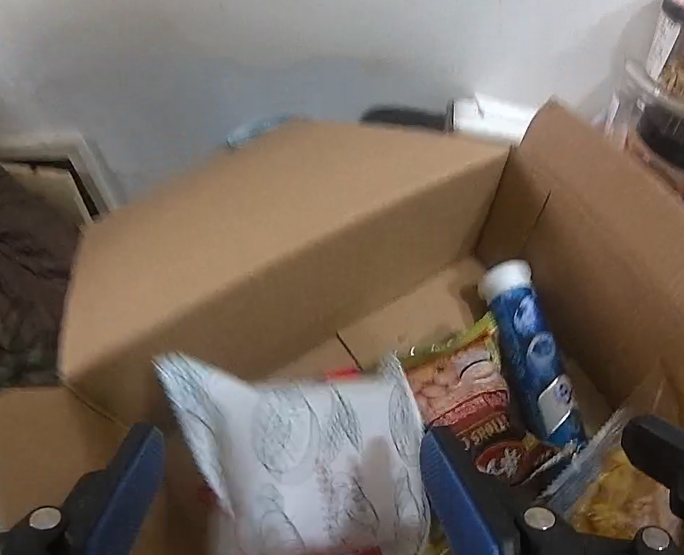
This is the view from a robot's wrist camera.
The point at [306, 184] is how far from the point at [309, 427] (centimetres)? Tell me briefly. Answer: Around 13.1 cm, point to point.
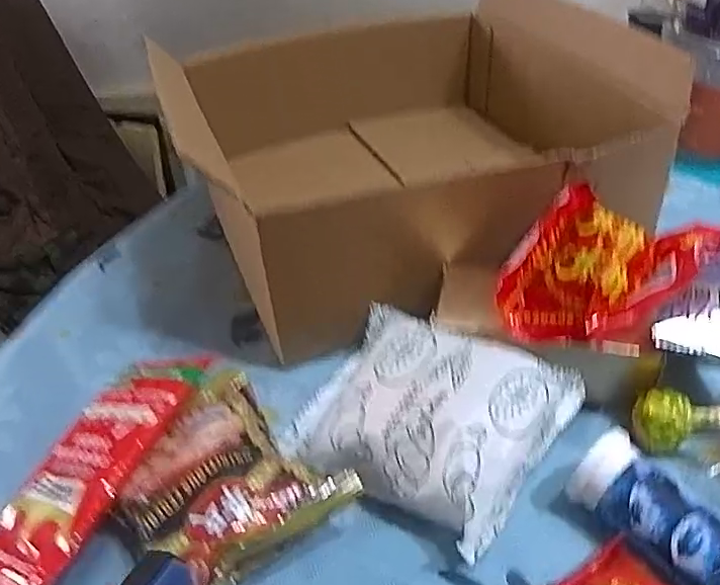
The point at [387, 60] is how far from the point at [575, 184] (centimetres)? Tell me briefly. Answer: Around 23.9 cm, point to point.
